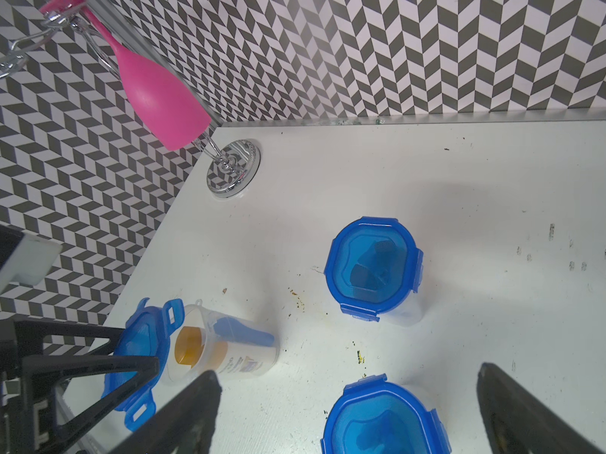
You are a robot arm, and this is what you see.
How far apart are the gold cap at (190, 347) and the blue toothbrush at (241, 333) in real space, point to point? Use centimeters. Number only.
6
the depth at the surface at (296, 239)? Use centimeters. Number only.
46
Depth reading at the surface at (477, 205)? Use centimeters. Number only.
33
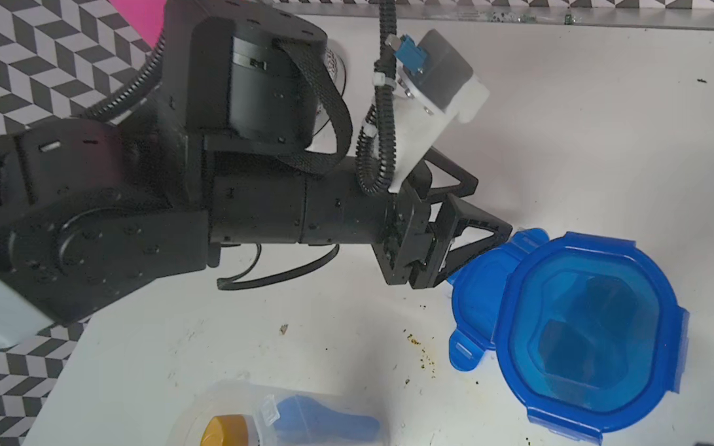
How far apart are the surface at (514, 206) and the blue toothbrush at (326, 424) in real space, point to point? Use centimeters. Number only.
23
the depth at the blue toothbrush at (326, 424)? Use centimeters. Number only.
32
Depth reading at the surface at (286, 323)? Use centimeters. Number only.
48
